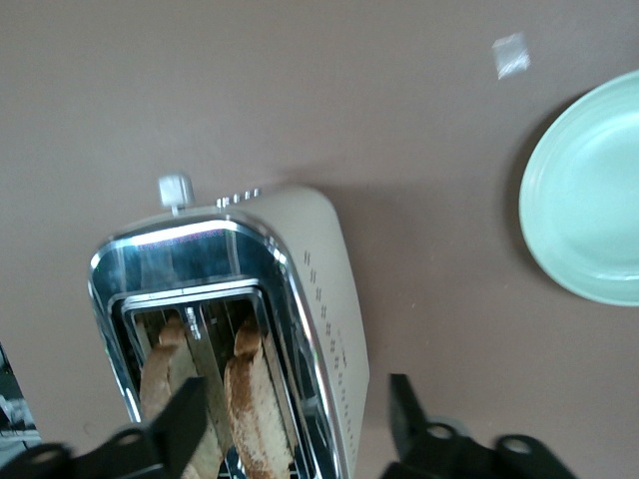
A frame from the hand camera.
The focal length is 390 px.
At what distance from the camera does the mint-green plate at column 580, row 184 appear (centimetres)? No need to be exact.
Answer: roughly 34 centimetres
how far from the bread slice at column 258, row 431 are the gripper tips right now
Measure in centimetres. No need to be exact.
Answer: roughly 7 centimetres
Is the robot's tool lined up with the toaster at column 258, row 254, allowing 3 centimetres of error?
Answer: nope
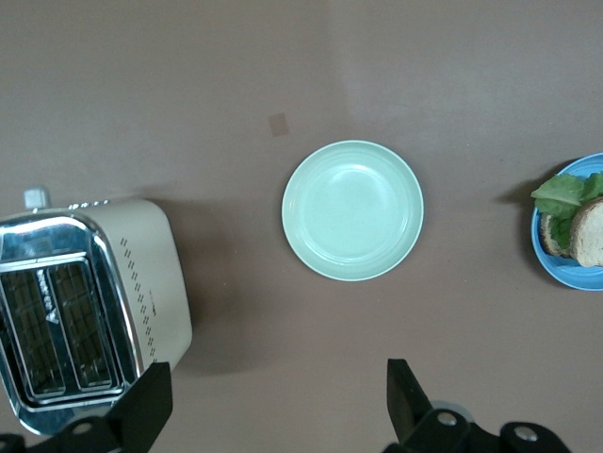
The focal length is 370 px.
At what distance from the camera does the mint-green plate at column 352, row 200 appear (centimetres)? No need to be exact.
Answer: roughly 53 centimetres
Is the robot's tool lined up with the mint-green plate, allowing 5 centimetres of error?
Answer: nope
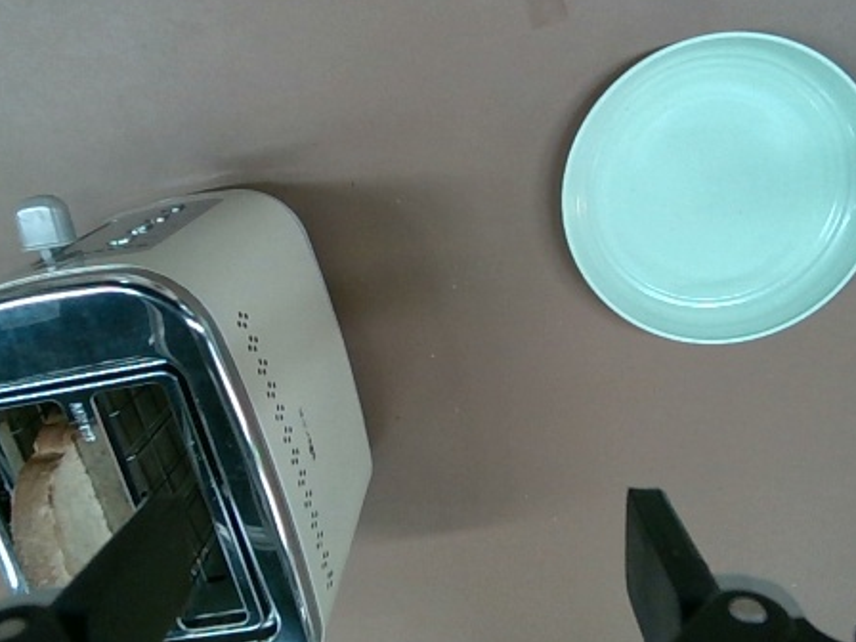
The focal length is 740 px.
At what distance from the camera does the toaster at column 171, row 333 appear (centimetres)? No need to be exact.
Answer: roughly 33 centimetres
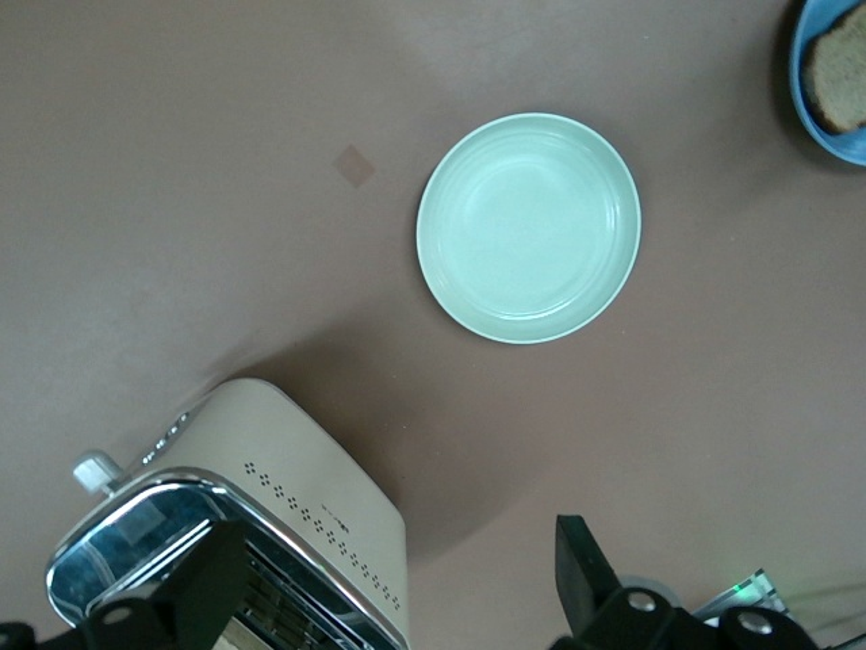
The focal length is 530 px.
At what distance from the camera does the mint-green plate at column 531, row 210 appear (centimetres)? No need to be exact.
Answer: roughly 47 centimetres
